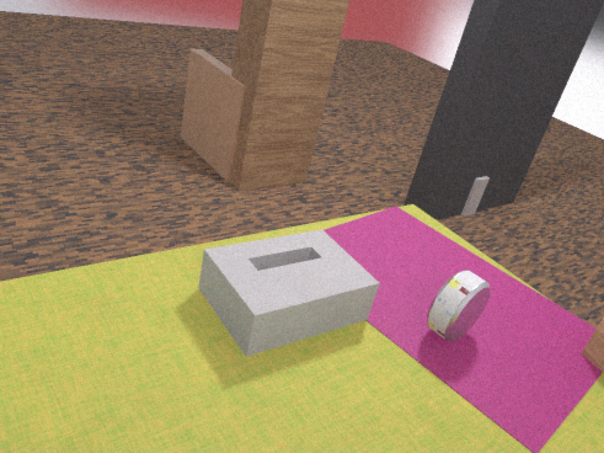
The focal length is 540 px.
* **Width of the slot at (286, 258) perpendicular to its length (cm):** 2.4
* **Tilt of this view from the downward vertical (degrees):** 60
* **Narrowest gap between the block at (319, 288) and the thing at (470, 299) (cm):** 6.5
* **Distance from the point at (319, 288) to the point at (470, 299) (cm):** 17.5
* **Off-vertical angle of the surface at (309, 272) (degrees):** 90
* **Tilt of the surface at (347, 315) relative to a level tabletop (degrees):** 90
